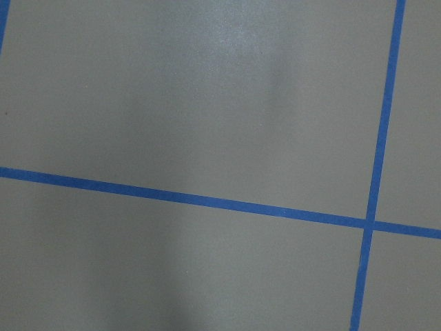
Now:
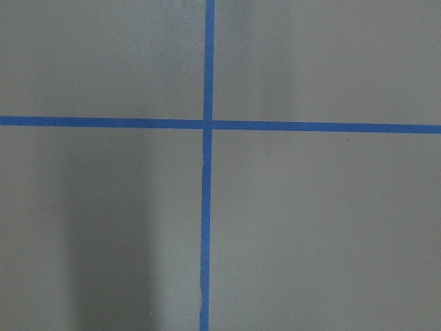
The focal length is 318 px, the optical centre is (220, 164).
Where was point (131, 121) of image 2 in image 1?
[292, 212]
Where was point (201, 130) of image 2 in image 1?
[362, 230]
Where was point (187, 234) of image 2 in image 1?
out of view
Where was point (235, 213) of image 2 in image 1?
[383, 319]
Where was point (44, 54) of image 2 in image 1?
[215, 131]
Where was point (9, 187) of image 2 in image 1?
[160, 266]
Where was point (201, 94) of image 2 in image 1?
[366, 192]
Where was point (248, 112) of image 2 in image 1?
[410, 216]
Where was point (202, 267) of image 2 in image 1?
out of view
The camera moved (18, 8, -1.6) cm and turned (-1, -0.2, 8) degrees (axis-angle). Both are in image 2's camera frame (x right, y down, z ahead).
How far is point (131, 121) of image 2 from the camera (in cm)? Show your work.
In image 1: (292, 212)
Lens distortion: small
Without the rotation = (292, 212) rotated by (1, 0.2, -8) degrees = (299, 196)
Disparity in x = 299 - 131 = 168 px
Pixels from centre = 299 - 220 = 79 px
Depth = (focal length * move right - pixels from centre * move ahead) / disparity = (318 * 18 - 79 * (-1.6)) / 168 = (5724 - (-126.4)) / 168 = 5850.4 / 168 = 34.8 cm
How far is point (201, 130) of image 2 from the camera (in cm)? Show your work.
In image 1: (362, 230)
Lens distortion: small
Without the rotation = (362, 230) rotated by (1, 0.2, -8) degrees = (370, 204)
Disparity in x = 370 - 201 = 169 px
Pixels from centre = 370 - 220 = 150 px
Depth = (focal length * move right - pixels from centre * move ahead) / disparity = (318 * 18 - 150 * (-1.6)) / 169 = (5724 - (-240)) / 169 = 5964 / 169 = 35.3 cm
